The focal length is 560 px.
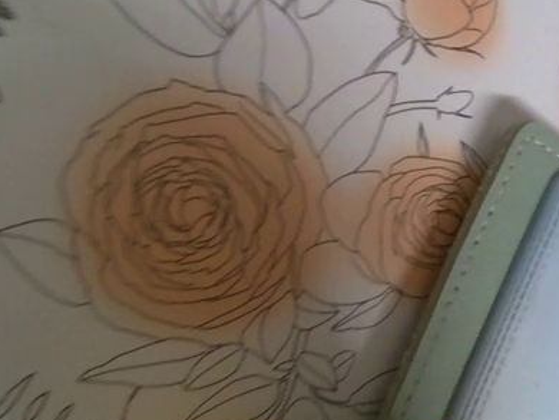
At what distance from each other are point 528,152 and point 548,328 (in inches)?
1.30

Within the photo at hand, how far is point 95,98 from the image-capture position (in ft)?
0.283

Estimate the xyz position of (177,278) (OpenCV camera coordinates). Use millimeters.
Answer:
(-16, 11, 90)

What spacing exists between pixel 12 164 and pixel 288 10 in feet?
0.156

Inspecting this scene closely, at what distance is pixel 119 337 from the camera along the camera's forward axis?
0.292 ft

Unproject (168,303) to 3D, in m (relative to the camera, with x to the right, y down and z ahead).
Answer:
(-0.017, 0.015, 0.090)

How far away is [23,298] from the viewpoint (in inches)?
3.37

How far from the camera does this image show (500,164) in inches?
3.87

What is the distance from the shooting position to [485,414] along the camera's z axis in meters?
0.096

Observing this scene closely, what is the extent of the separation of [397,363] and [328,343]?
0.047 ft

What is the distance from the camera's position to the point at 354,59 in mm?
95

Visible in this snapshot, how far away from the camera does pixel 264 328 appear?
0.094 metres

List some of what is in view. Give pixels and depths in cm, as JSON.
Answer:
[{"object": "flowered table", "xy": [166, 189], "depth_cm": 8.9}]

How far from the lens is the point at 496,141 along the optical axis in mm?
102

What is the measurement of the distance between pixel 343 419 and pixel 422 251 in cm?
3.4
